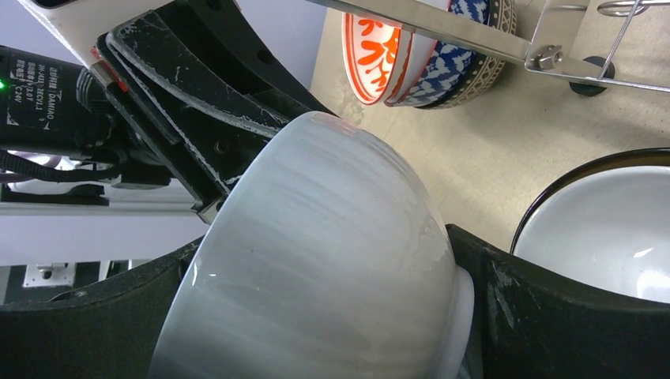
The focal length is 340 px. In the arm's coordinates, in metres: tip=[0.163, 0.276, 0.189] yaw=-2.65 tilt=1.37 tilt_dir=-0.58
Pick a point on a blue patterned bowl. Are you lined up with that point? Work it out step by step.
Blue patterned bowl: pixel (449, 61)
Spot straight below the gripper: (513, 232)
Gap right in the image ≈ -0.025 m
Gap up in the image ≈ 0.111 m
Image right, in the arm's axes = (cos(yaw), sin(yaw)) = (cos(-2.65), sin(-2.65)) = (-0.882, -0.472)
Image up, in the arm's axes = (-sin(yaw), cos(yaw)) = (0.472, -0.882)
Move = gap right × image right + gap up × image up = -0.025 × (-0.882, -0.472) + 0.111 × (0.472, -0.882) = (0.074, -0.086) m
Goal = tip + move = (0.163, 0.276) + (0.074, -0.086) = (0.237, 0.190) m
Length of the move = √(0.074² + (-0.086)²) = 0.113 m
Lined up (within 0.02 m)? 0.113 ≥ 0.02, so no
